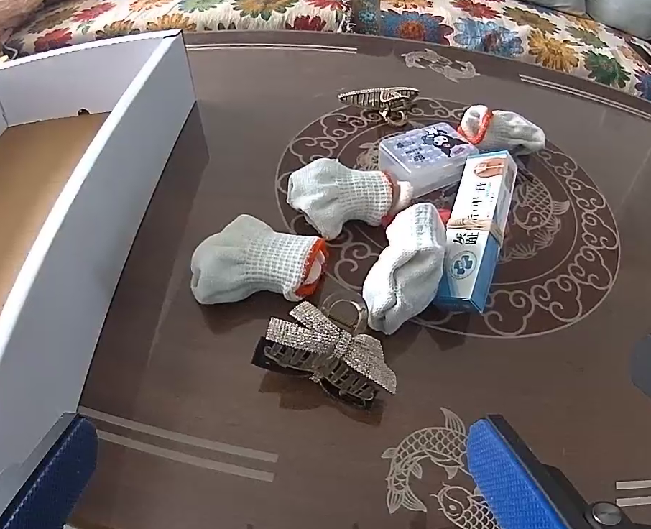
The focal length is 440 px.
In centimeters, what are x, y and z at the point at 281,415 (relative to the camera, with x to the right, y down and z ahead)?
(-2.9, 10.3, 28.9)

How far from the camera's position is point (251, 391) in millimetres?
299

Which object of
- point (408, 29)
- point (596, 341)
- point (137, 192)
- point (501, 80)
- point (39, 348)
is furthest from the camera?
point (408, 29)

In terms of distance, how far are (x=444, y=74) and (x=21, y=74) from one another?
0.588 m

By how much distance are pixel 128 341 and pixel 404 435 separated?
0.220 meters

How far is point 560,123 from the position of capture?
52.7 centimetres

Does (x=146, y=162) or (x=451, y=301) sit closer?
(x=451, y=301)

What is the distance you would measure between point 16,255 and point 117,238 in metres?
0.135

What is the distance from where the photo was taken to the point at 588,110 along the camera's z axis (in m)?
0.560

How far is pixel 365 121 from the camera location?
49.9cm

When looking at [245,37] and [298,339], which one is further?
[245,37]

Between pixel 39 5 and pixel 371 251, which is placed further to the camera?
pixel 39 5

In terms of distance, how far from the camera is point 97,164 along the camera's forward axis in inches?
11.94

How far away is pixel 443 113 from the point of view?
0.515 meters

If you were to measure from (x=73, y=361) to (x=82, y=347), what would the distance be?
0.017 metres

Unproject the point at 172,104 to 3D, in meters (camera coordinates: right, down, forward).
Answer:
(-0.166, -0.180, 0.448)

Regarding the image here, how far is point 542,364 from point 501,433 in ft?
0.833

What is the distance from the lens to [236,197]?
0.417 metres

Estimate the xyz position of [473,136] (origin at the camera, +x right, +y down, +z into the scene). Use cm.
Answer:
(15.7, -13.5, 43.5)

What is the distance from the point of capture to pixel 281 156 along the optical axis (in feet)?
1.494

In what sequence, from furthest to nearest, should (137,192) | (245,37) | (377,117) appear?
(245,37) > (377,117) > (137,192)

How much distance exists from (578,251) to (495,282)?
0.364 feet

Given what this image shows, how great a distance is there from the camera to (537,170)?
458 millimetres
